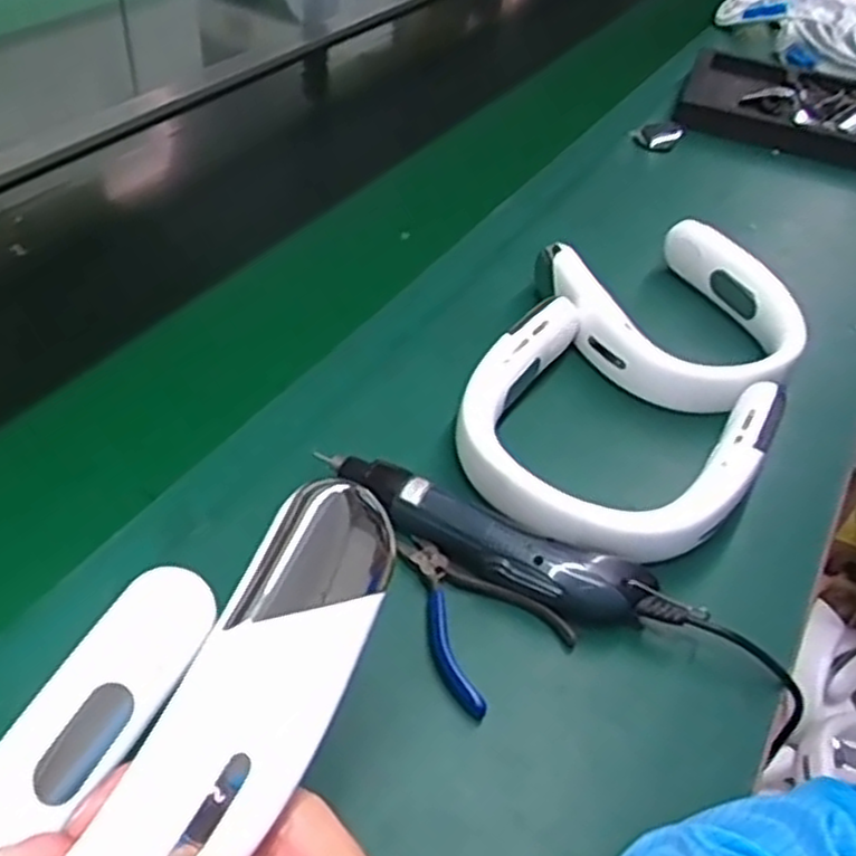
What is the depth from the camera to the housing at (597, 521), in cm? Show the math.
Opposite edges: (467, 383), (743, 496)
Physical size across the line of sight ≈ 20.5 cm
Size in pixels = √((743 − 467)² + (496 − 383)²) = 298 px
Focal length ≈ 840 px
Depth = focal length × physical size ÷ size in pixels = 840 × 20.5 ÷ 298 = 57.8 cm
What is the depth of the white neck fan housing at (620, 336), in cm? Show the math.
Opposite edges: (541, 296), (792, 296)
Physical size across the line of sight ≈ 21.2 cm
Size in pixels = 792 − 541 = 251 px
Depth = focal length × physical size ÷ size in pixels = 840 × 21.2 ÷ 251 = 70.9 cm
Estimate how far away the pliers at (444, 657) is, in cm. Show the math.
Opposite edges: (398, 541), (574, 645)
Physical size across the line of sight ≈ 12.0 cm
Size in pixels = √((574 − 398)² + (645 − 541)²) = 204 px
Depth = focal length × physical size ÷ size in pixels = 840 × 12.0 ÷ 204 = 49.4 cm
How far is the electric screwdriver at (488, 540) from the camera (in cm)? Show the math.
Opposite edges: (317, 458), (707, 619)
Physical size across the line of sight ≈ 25.9 cm
Size in pixels = √((707 − 317)² + (619 − 458)²) = 422 px
Depth = focal length × physical size ÷ size in pixels = 840 × 25.9 ÷ 422 = 51.6 cm
